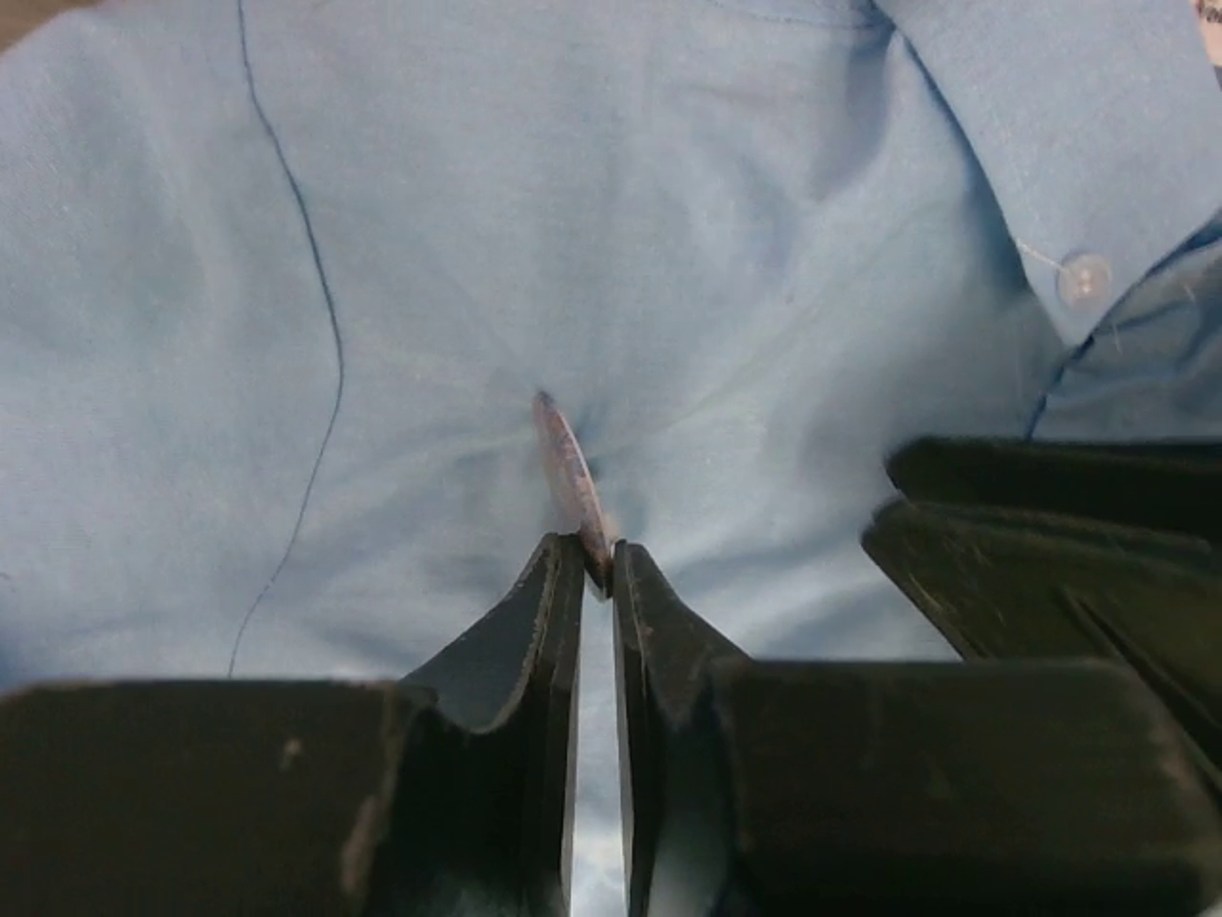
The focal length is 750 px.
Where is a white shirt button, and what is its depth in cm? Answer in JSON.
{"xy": [1083, 277], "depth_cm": 14.9}
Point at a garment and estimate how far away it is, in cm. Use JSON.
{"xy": [778, 237], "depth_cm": 15.0}
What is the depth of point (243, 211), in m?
0.134
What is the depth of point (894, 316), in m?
0.161
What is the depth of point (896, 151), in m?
0.142
